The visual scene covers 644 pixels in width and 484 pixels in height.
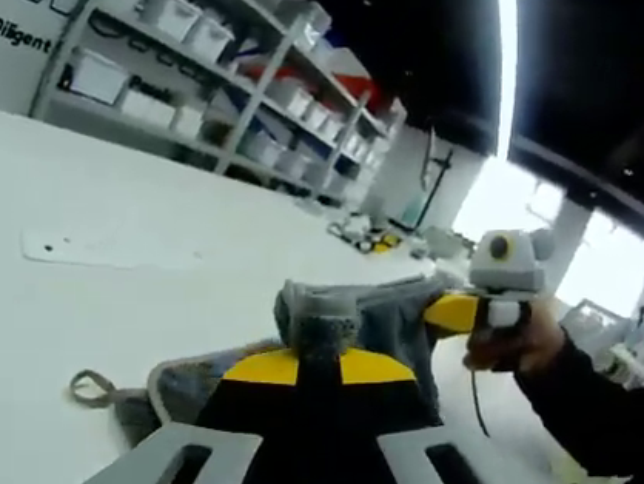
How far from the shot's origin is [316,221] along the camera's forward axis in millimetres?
1279

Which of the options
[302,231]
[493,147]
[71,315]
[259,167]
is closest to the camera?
[71,315]

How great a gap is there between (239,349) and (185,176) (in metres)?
0.739

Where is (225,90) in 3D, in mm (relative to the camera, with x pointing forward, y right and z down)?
(2778, -923, -1429)

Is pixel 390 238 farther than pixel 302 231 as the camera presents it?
Yes

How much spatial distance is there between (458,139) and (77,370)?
641.4cm

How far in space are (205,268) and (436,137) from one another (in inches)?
247.61

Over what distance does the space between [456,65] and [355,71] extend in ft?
5.131

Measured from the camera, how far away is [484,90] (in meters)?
3.578

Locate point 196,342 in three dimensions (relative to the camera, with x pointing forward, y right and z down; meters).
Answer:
(0.286, -0.118, 0.099)

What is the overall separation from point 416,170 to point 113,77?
534.1cm

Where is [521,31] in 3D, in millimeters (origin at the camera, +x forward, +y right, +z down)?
(2155, 1904, -1889)

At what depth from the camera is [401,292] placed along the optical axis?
20.6 cm

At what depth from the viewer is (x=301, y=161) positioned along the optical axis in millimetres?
3493

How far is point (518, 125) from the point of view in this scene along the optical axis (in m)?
4.148

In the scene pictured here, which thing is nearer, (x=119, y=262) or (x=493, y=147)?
(x=119, y=262)

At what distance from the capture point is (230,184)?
1.129 metres

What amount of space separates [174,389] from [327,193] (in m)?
4.102

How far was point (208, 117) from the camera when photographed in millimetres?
2810

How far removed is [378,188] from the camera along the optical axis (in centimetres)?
613.0

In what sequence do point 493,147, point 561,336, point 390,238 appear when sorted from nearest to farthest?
point 561,336 → point 390,238 → point 493,147

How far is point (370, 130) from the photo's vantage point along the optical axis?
4537 millimetres

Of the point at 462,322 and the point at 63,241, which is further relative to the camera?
the point at 63,241
